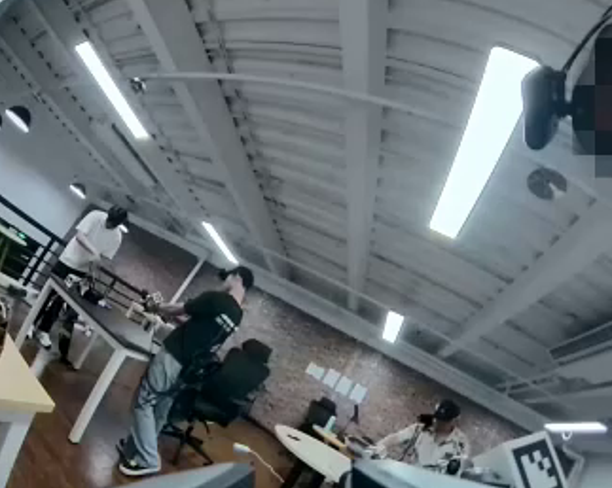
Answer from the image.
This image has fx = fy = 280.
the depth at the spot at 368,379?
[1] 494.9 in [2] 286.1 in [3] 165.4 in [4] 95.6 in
3
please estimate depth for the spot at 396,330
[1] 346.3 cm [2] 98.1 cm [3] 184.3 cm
1
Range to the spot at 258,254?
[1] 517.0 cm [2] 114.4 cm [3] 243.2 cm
1
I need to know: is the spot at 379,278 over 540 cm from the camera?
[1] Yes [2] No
2
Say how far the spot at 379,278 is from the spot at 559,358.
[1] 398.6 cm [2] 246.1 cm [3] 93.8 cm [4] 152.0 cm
2
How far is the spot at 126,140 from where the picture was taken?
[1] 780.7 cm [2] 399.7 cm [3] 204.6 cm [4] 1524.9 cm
2
